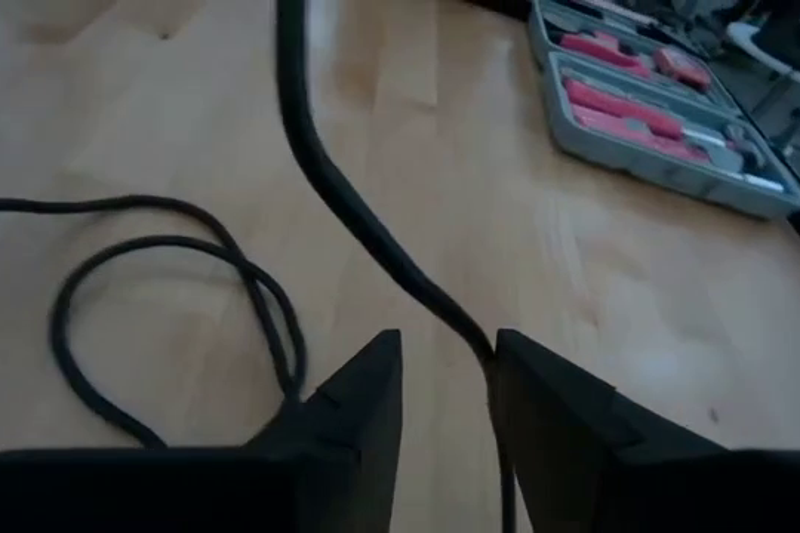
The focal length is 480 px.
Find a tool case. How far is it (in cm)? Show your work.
Location: (624, 123)
Opposite edges: (544, 94), (797, 186)
Apparent size = √((797 − 544)² + (186 − 94)²) = 269 px
Real size ≈ 20.5 cm
Distance = focal length × real size / apparent size = 480 × 20.5 / 269 = 36.6 cm
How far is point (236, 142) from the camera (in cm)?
24.9
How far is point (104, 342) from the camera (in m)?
0.163
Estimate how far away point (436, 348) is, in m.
0.201
